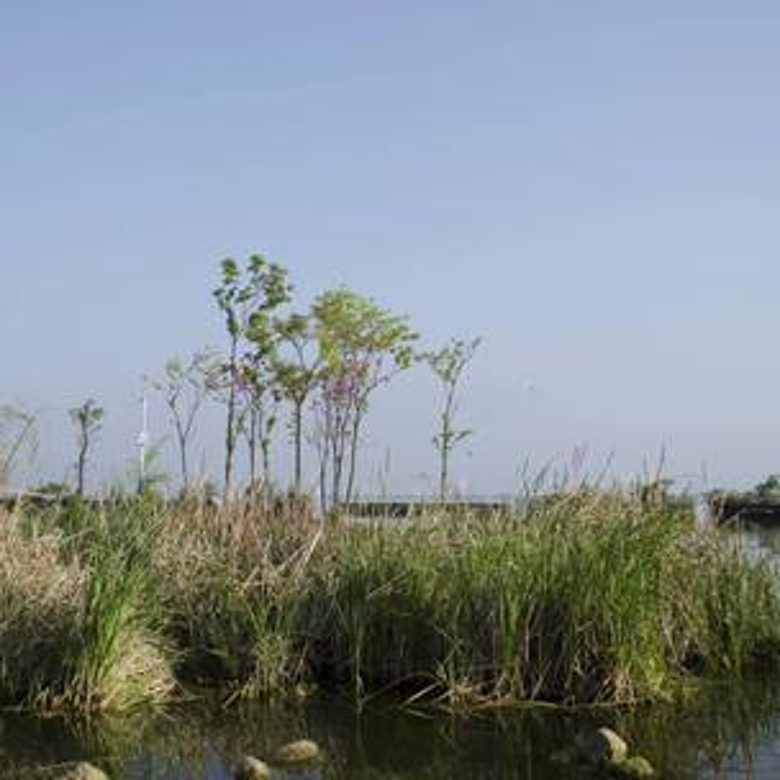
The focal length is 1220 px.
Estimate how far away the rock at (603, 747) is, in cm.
690.2
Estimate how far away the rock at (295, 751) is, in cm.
695.7
